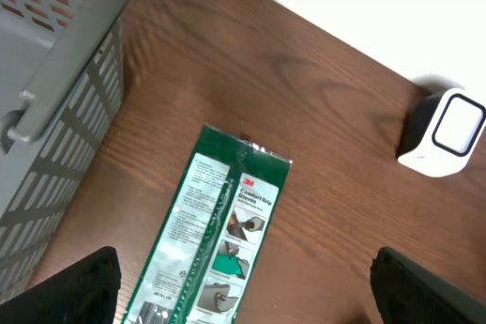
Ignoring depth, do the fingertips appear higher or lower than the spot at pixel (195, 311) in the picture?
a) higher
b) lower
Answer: a) higher
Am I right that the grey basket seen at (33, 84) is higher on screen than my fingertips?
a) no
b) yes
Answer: b) yes
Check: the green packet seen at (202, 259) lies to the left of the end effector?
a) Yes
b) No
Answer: a) Yes
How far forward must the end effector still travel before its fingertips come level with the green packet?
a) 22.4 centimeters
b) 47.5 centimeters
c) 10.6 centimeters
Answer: a) 22.4 centimeters
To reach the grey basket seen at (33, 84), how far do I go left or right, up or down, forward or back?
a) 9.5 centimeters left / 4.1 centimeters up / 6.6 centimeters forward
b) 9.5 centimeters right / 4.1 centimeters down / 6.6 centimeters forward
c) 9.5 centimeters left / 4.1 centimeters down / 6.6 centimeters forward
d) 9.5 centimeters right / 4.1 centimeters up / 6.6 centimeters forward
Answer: a) 9.5 centimeters left / 4.1 centimeters up / 6.6 centimeters forward
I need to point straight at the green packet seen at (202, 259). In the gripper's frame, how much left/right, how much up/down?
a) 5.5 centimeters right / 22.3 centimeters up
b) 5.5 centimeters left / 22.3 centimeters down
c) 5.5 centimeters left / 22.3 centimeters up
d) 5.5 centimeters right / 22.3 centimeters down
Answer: b) 5.5 centimeters left / 22.3 centimeters down
